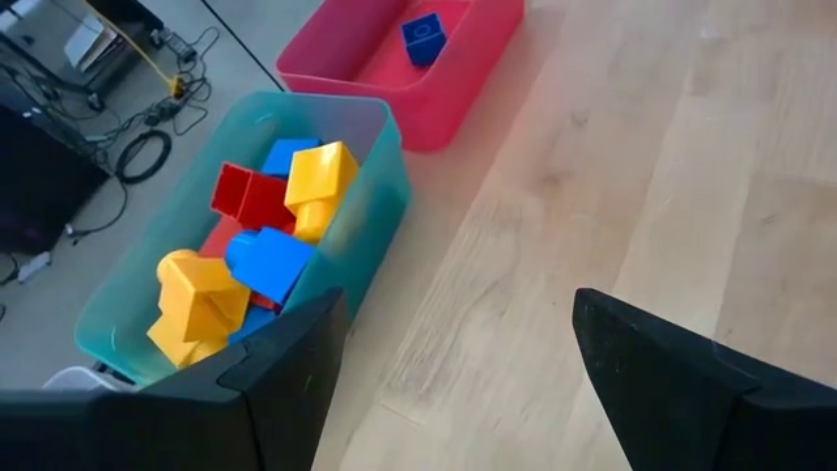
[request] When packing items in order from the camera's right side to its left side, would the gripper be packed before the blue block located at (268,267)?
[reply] yes
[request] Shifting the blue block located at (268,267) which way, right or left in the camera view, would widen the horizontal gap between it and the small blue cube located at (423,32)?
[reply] left
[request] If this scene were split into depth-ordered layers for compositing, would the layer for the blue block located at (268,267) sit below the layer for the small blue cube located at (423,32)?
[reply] no
